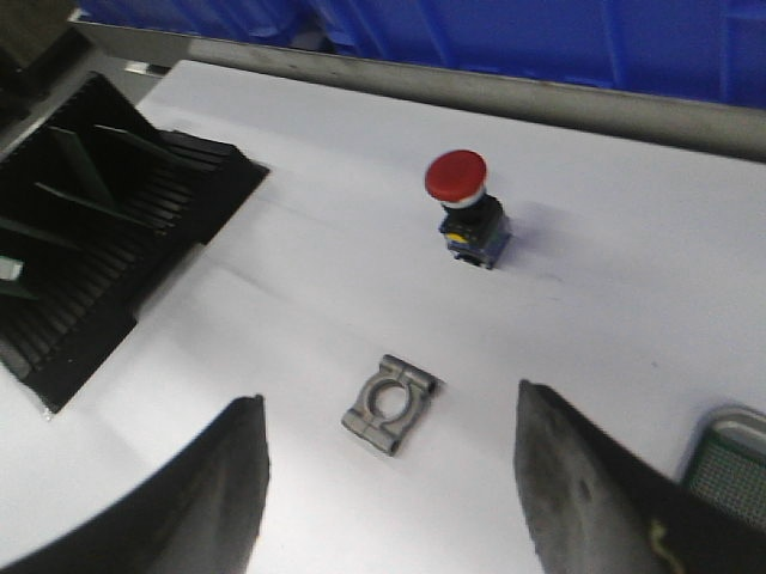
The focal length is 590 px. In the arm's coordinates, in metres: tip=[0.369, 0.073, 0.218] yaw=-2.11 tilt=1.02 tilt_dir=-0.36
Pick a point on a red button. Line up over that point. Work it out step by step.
Red button: at (456, 173)
Going straight down, the gripper lands: below the image
Gap right in the image ≈ 0.003 m
Gap up in the image ≈ 0.209 m
Image right, in the arm's axes = (cos(yaw), sin(yaw)) = (cos(-2.11), sin(-2.11)) = (-0.513, -0.858)
Image up, in the arm's axes = (-sin(yaw), cos(yaw)) = (0.858, -0.513)
Move = gap right × image right + gap up × image up = 0.003 × (-0.513, -0.858) + 0.209 × (0.858, -0.513) = (0.178, -0.110) m
Goal = tip + move = (0.369, 0.073) + (0.178, -0.110) = (0.547, -0.037) m
Distance to move = √(0.178² + (-0.110)²) = 0.209 m
Lined up before the move (within 0.02 m)? 0.209 ≥ 0.02, so no
